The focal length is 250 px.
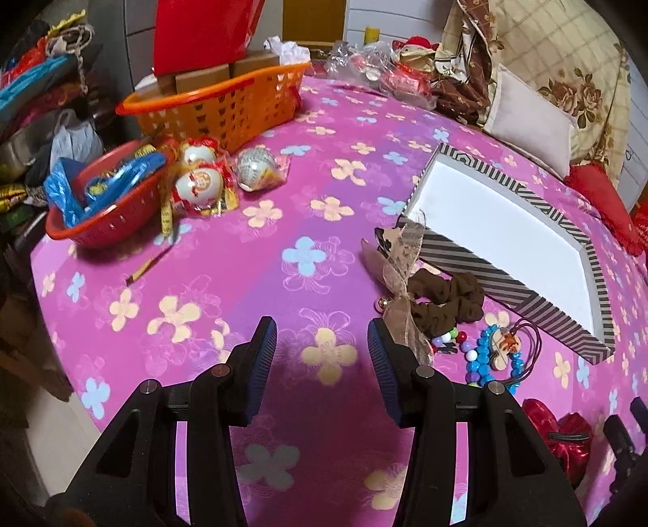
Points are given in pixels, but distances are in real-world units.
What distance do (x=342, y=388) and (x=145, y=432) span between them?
0.429 feet

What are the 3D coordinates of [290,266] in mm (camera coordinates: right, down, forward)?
(-26, 1, 212)

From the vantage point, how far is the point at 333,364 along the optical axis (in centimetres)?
16.3

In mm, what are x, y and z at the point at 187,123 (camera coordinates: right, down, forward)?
(-163, -174, 238)

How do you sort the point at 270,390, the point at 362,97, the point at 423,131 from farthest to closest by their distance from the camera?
the point at 362,97 → the point at 423,131 → the point at 270,390

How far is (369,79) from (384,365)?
896mm

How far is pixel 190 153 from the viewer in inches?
9.30

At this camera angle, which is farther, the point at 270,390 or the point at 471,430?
the point at 270,390

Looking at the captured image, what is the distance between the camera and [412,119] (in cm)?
48.8

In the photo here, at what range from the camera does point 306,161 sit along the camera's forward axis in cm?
31.0

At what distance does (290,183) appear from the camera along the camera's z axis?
0.284 m

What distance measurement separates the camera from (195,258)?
0.211m

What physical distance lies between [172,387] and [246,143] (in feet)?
1.232

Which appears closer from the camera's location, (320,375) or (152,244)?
(320,375)

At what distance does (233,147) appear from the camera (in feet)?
1.060

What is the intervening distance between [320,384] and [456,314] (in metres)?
0.118

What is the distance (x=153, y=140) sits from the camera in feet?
0.778

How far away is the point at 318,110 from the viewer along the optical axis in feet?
1.480

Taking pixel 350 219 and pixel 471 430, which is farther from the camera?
pixel 350 219

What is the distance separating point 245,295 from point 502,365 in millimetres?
220

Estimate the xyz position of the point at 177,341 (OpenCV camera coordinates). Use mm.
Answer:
(-110, 59, 163)

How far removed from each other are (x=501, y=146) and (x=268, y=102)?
23.79 inches

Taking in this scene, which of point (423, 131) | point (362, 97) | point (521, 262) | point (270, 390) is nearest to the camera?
point (270, 390)
